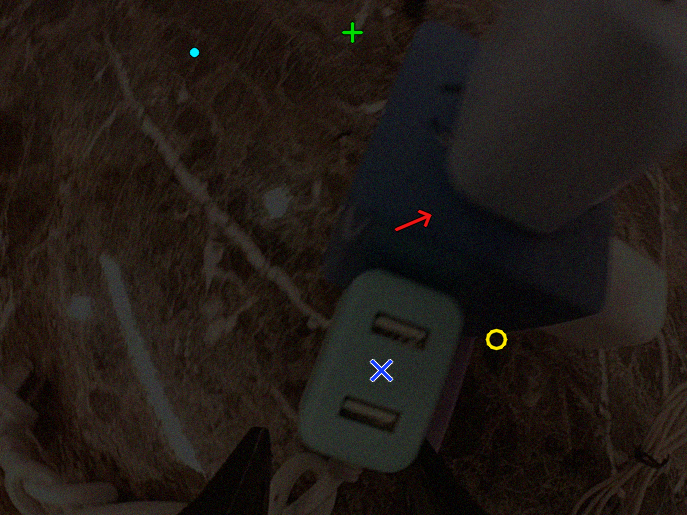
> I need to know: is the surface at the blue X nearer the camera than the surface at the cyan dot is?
yes
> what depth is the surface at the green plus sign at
Estimated at 19.3 centimetres.
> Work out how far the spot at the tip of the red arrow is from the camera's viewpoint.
Its depth is about 6.2 centimetres.
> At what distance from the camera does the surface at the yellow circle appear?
Roughly 14.9 centimetres from the viewpoint.
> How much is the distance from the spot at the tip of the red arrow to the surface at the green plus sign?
Approximately 18.3 centimetres.
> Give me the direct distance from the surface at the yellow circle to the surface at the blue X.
Around 10.1 centimetres.
